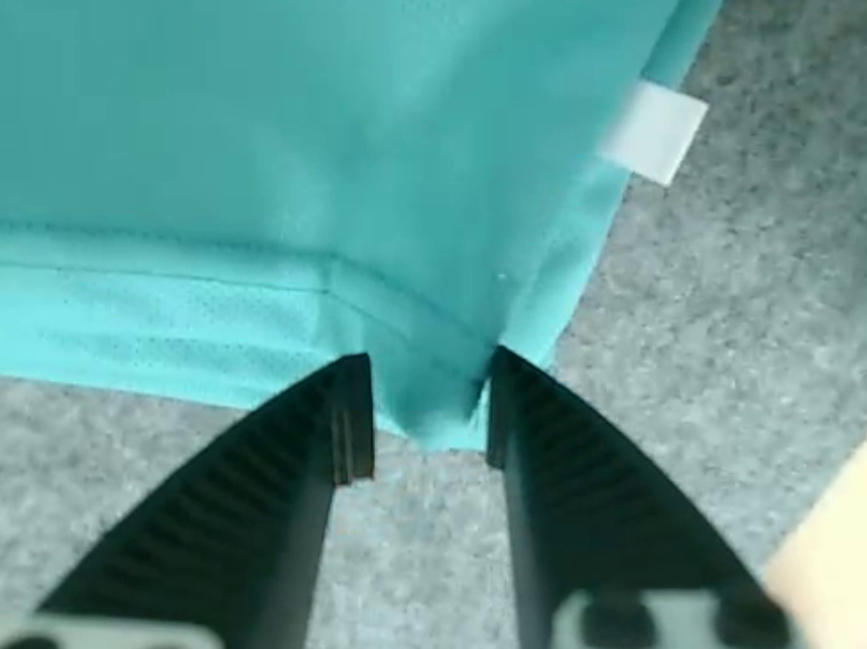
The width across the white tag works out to 1.3 centimetres.
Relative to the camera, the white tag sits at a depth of 13.0 centimetres.
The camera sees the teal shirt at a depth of 12.0 centimetres.
